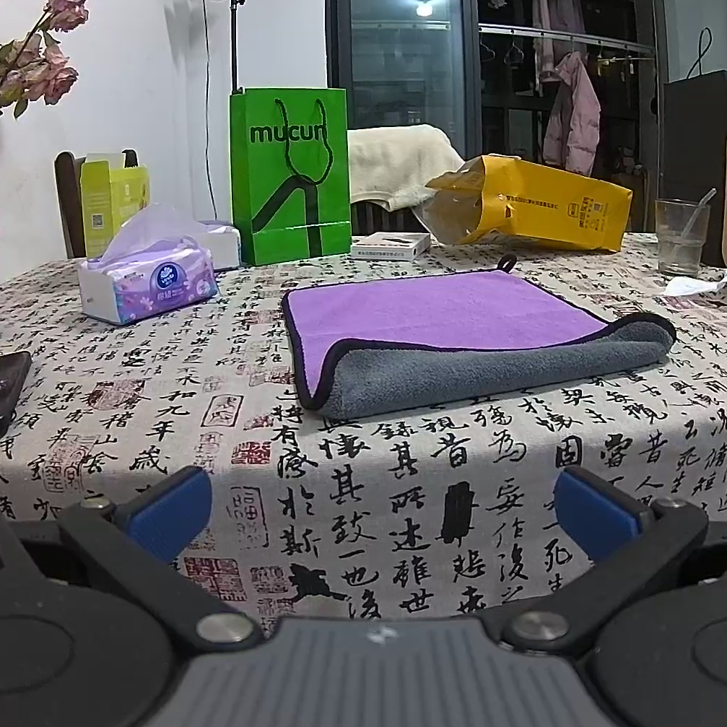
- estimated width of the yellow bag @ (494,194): 11.1 cm.
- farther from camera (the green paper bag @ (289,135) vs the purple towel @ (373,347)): The green paper bag.
